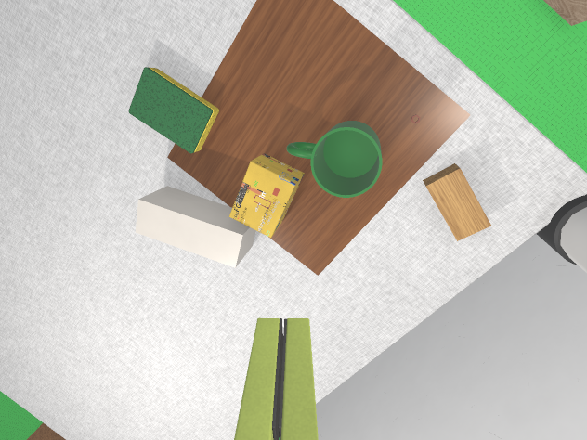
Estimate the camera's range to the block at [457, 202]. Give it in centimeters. 43.2 centimeters
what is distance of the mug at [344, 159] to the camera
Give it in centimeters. 46.9 centimeters
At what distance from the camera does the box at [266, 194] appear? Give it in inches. 17.6 inches
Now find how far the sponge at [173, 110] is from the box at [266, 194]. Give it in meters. 0.172 meters
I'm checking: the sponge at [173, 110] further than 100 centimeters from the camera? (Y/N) N
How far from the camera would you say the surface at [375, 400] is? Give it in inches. 36.3 inches
